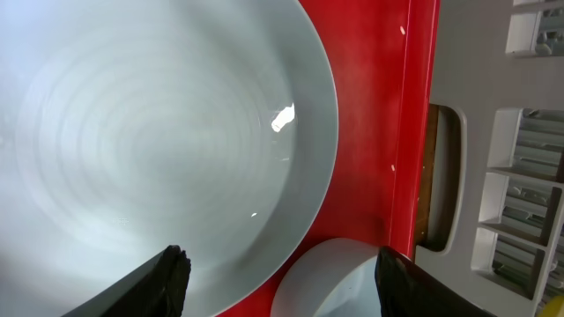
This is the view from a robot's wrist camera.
(1) Looking at this image, is the red tray at pixel 381,57 placed to the right or the left of the plate at pixel 169,100?
Solution: right
(2) The red tray at pixel 381,57 is where the plate at pixel 169,100 needs to go. Does it have to move closer to the camera or farther from the camera?
Solution: farther
(3) Gripper should approach the red tray at pixel 381,57. Up or down in the image?
Solution: up
